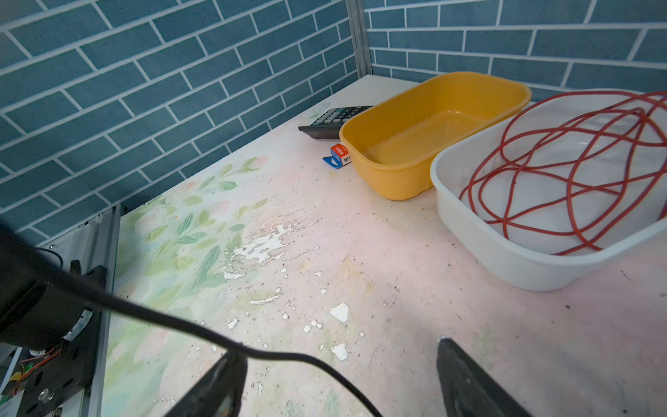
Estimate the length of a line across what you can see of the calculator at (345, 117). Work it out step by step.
Real size ≈ 14.1 cm
Edge pixels: (311, 137), (366, 106)
Size in pixels = √((366 - 311)² + (137 - 106)²) = 63 px
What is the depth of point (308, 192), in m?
0.39
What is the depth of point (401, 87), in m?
0.57
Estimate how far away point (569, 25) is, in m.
0.35
